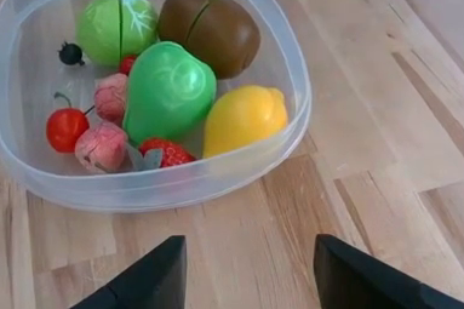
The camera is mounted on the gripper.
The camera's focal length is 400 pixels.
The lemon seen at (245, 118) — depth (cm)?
21.4
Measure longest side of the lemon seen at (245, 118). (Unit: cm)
4.8
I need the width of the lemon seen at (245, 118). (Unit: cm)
3.2
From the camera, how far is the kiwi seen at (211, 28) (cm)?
23.0
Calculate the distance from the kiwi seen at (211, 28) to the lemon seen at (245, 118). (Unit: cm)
6.1
